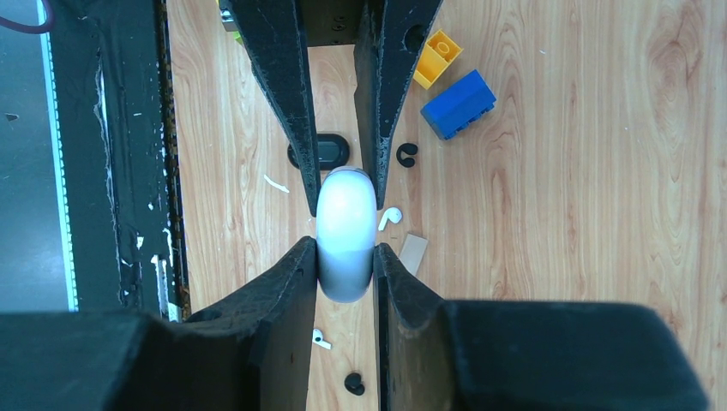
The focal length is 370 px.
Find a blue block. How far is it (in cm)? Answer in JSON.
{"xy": [465, 100], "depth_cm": 37.2}
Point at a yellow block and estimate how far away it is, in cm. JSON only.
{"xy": [440, 51], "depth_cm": 35.8}
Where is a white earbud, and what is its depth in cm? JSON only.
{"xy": [392, 214], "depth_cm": 40.8}
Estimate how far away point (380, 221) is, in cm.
41.8
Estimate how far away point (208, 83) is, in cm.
40.8
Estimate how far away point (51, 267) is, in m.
0.43
